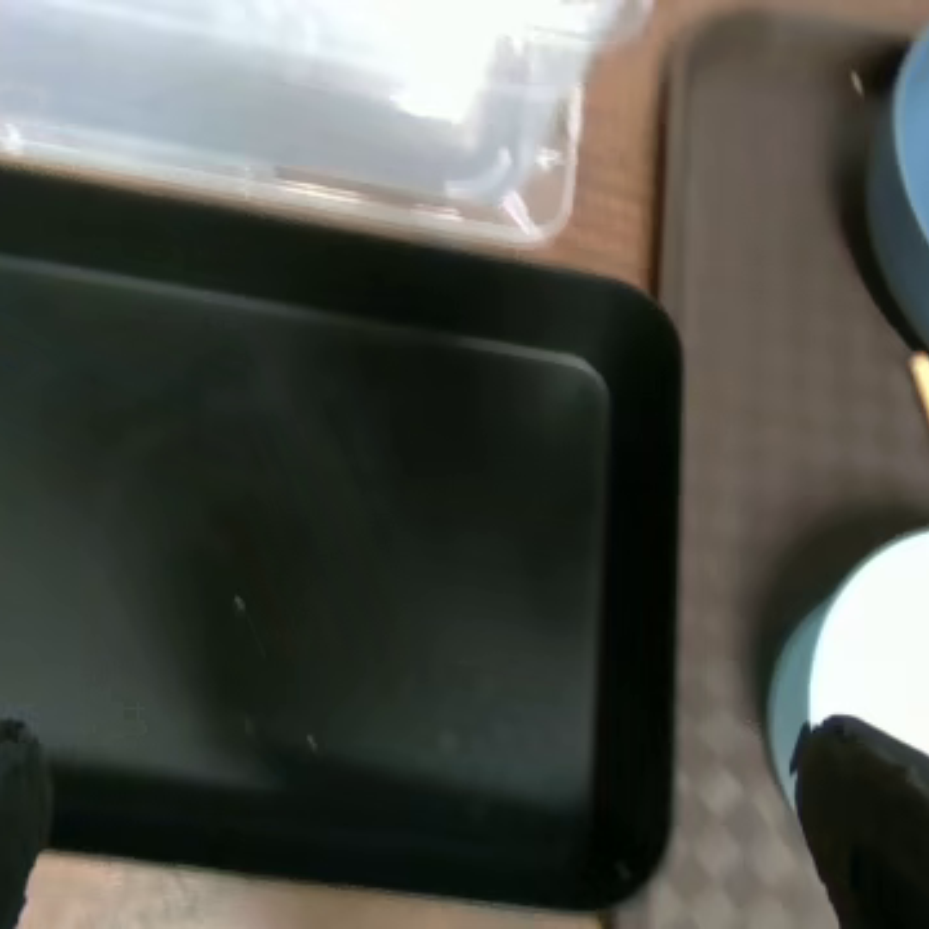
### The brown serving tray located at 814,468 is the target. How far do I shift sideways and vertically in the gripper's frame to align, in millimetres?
right: 146 mm / down: 63 mm

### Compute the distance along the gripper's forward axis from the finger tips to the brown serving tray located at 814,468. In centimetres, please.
20.3 cm

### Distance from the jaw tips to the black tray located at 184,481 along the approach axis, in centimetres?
17.1 cm

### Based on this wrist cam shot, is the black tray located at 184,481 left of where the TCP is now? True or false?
true

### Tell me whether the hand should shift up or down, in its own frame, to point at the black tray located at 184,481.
down

